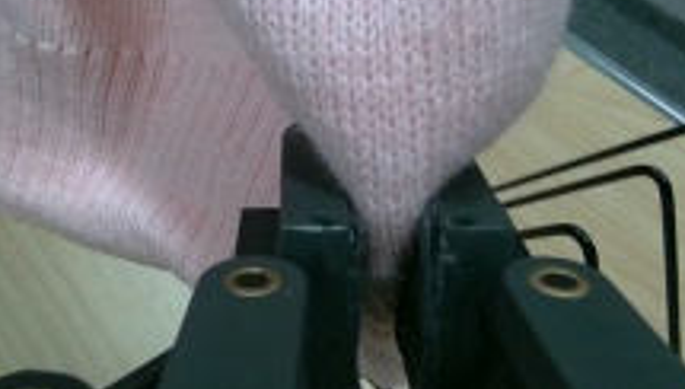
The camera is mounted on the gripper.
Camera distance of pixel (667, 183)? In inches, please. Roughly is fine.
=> 16 in
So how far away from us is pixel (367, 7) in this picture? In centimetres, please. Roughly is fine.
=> 8 cm
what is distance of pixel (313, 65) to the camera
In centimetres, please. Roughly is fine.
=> 8 cm
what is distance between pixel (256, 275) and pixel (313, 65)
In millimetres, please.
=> 25 mm
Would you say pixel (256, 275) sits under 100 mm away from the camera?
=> yep
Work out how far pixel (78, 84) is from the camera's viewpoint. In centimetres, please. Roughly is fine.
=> 15 cm
